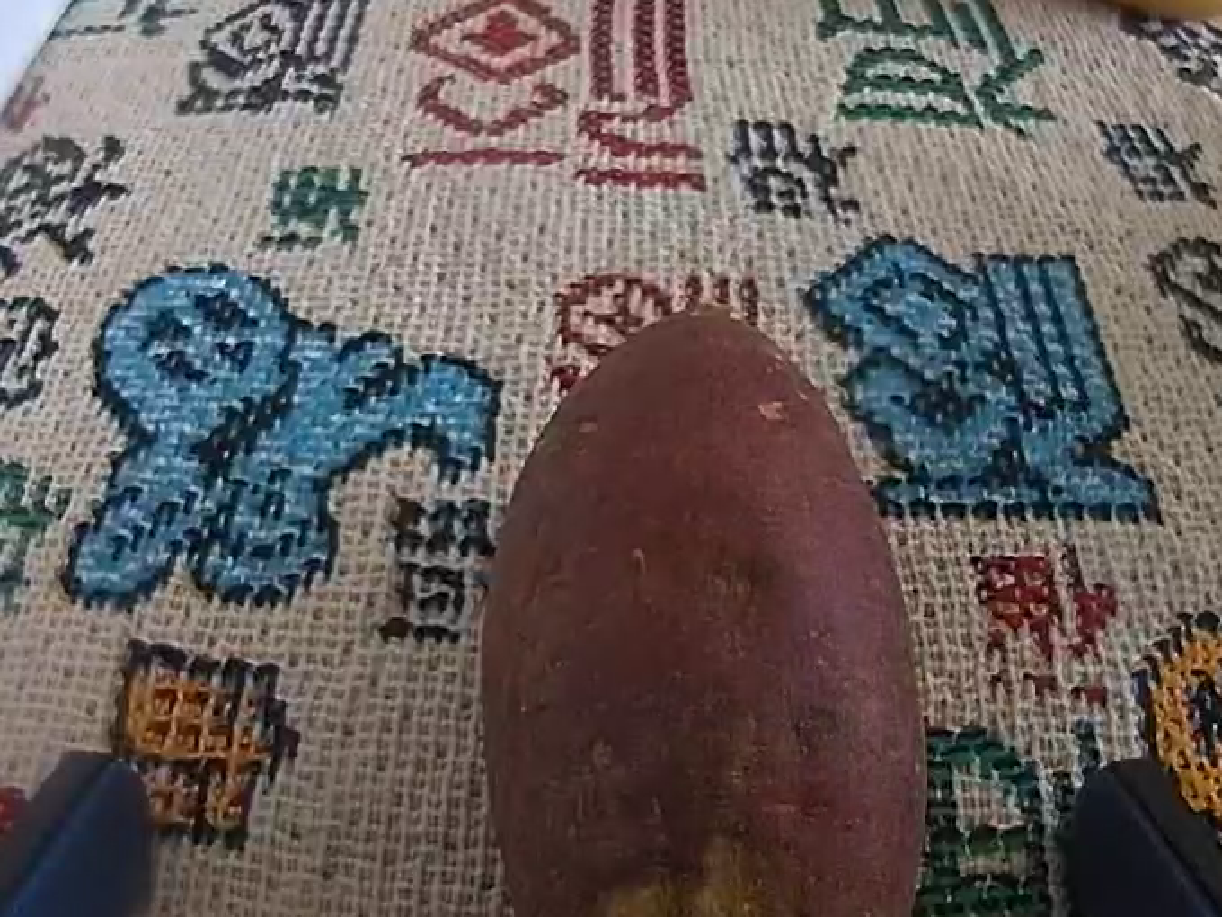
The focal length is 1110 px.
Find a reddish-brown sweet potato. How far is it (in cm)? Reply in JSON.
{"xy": [699, 662], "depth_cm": 8.7}
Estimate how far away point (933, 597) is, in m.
0.127
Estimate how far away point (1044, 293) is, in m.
0.157
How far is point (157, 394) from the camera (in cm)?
14.6
